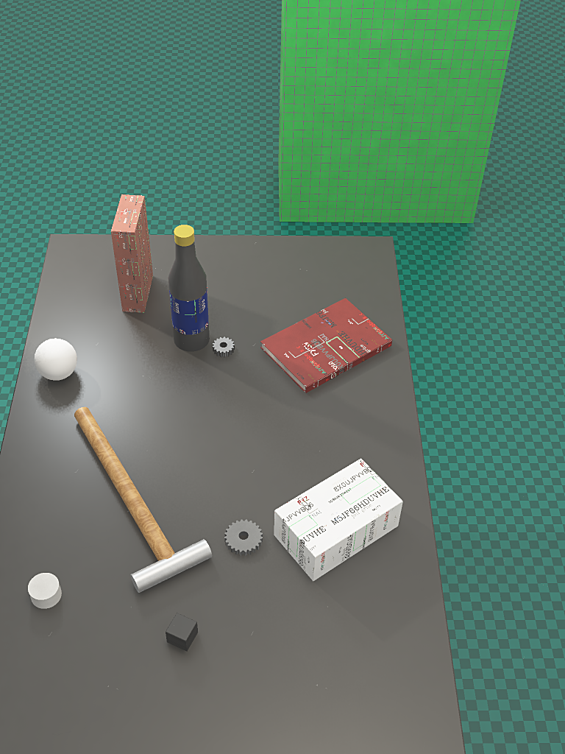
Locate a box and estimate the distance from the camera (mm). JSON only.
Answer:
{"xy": [337, 518], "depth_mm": 1300}

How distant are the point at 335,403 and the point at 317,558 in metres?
0.326

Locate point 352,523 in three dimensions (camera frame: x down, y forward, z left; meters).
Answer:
(0.198, 1.296, -0.095)

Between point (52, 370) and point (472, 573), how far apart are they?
1082 mm

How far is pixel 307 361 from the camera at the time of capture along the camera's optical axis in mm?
1561

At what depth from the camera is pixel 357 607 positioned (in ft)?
4.202

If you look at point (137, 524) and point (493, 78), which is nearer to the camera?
point (137, 524)

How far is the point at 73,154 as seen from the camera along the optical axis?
10.243 ft

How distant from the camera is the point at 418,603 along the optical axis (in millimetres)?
1287

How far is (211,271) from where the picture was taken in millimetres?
1725

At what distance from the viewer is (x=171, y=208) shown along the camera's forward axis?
294.2 centimetres

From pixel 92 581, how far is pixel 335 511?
1.129 ft

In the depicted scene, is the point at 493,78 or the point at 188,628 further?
the point at 493,78

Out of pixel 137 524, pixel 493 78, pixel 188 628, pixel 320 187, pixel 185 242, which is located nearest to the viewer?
pixel 188 628

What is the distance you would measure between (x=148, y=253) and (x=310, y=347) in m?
0.330

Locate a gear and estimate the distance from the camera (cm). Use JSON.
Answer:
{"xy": [243, 544], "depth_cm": 133.1}

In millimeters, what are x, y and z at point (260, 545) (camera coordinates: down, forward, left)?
(236, 1341, 31)

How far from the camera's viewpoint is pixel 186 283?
148.3cm

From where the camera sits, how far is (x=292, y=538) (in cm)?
129.9
